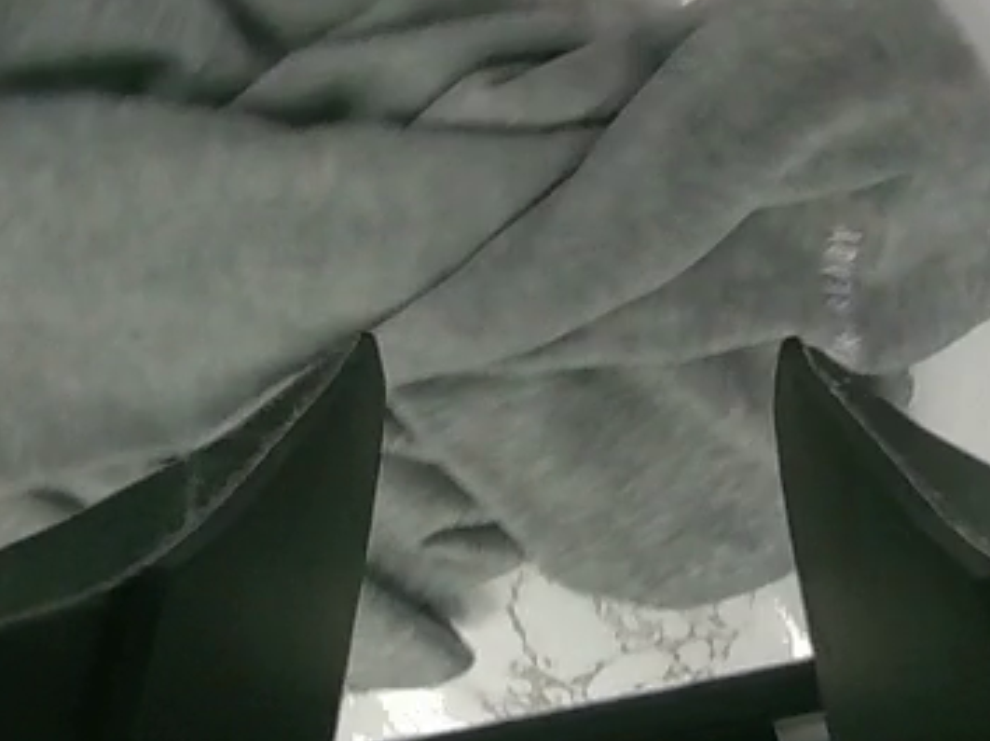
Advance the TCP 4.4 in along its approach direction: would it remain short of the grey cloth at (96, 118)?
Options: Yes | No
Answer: No
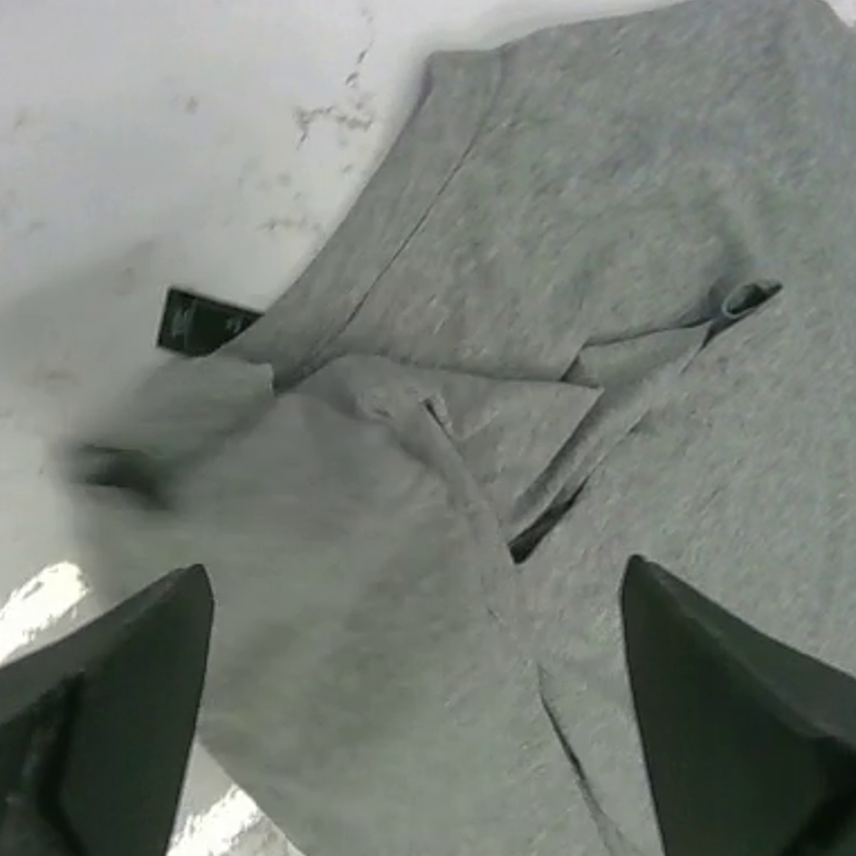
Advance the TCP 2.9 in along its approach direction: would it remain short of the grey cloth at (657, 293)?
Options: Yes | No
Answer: Yes
